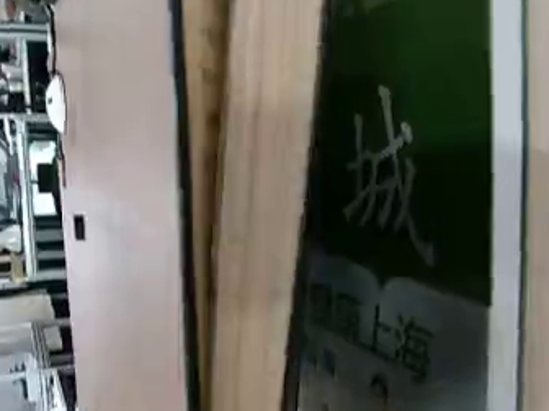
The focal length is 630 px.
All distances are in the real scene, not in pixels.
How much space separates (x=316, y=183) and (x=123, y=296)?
0.767 m

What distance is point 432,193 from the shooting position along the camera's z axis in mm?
163

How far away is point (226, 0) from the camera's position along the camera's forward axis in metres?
0.084

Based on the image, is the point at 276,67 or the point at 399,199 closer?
the point at 276,67

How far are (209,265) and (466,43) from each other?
0.092 m

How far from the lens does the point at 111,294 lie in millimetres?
1058

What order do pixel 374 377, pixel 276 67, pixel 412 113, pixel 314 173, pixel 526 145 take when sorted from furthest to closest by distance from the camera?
pixel 314 173 → pixel 374 377 → pixel 412 113 → pixel 526 145 → pixel 276 67

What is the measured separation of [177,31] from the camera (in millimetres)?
83

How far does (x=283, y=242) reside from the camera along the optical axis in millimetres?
89

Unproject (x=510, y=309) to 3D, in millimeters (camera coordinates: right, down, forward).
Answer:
(55, 24, 144)

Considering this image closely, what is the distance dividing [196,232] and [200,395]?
0.024m

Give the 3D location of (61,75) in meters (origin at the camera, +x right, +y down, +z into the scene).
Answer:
(-0.543, -0.329, 1.664)

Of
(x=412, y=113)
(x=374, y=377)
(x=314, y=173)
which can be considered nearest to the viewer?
(x=412, y=113)

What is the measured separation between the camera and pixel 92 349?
4.625 ft

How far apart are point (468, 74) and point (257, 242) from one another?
8.4cm

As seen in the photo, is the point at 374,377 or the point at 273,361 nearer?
the point at 273,361

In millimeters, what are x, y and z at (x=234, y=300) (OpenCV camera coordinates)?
(-6, 14, 89)

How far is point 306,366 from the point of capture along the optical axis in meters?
0.244

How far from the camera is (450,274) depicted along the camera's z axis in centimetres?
15.8

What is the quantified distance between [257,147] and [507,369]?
3.74 inches

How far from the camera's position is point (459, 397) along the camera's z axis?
0.155m

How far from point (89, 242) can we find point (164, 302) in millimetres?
711

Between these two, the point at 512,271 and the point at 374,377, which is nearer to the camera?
the point at 512,271
